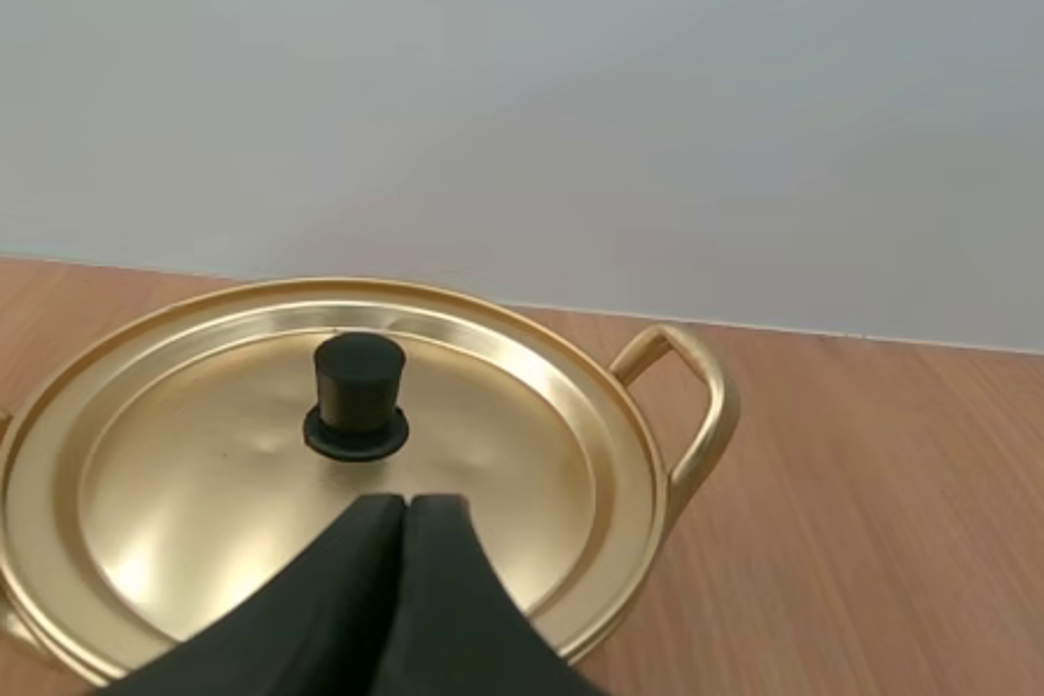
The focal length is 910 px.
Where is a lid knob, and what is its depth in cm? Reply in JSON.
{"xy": [356, 426], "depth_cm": 21.9}
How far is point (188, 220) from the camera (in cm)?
42.2
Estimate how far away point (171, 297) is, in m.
0.416
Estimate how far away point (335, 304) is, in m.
0.286
